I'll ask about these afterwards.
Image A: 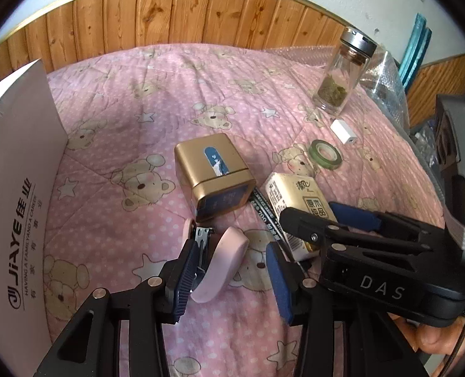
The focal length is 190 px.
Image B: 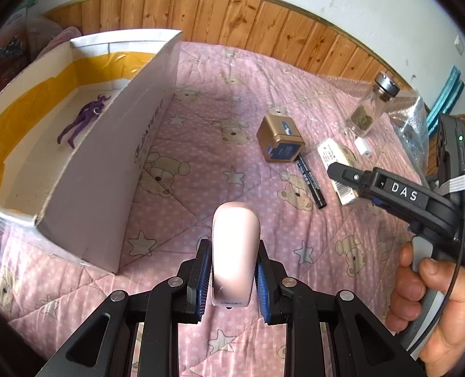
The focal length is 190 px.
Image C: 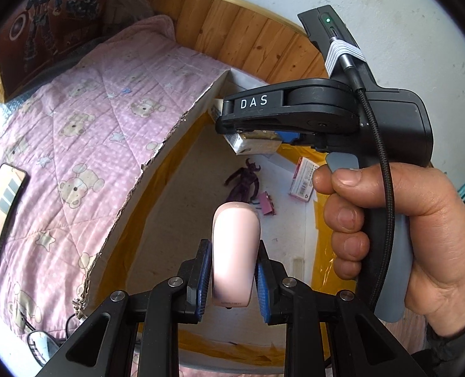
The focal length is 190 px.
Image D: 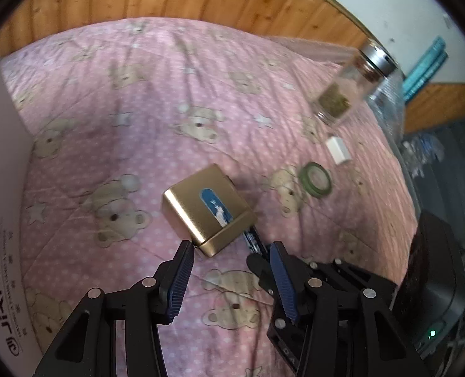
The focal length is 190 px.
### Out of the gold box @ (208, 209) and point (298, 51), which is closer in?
The gold box @ (208, 209).

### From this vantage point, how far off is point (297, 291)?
~7.1 cm.

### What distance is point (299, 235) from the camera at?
~19.3 cm.

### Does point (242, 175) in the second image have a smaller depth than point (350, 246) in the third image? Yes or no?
No.

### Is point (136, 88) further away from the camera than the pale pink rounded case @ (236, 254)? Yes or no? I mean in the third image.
Yes.

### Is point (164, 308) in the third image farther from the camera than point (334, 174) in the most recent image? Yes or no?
No.

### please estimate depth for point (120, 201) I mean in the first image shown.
~15.2 cm.

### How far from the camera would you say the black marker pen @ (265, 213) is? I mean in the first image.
~16.7 cm.

